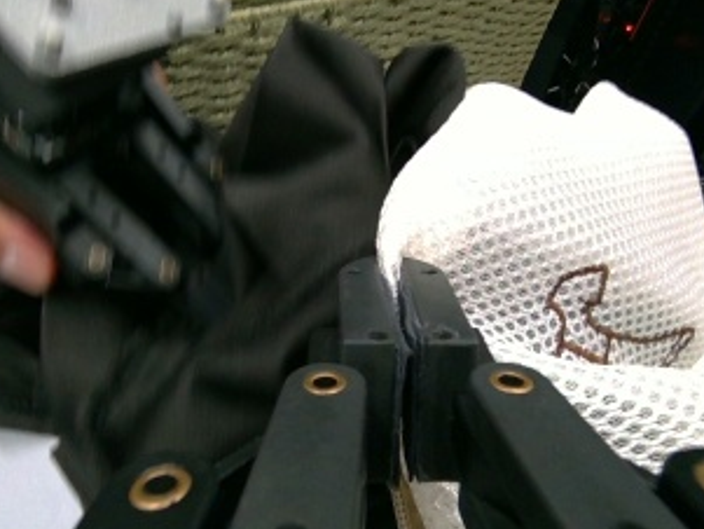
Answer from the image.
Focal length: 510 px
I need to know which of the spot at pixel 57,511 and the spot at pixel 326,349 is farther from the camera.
The spot at pixel 57,511.

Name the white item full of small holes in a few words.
A piece of mesh fabric

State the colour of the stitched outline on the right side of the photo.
The stitched outline is brown.

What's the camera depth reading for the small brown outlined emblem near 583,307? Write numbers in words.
Seventeen centimetres.

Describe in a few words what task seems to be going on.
Handling fabric items with grippers

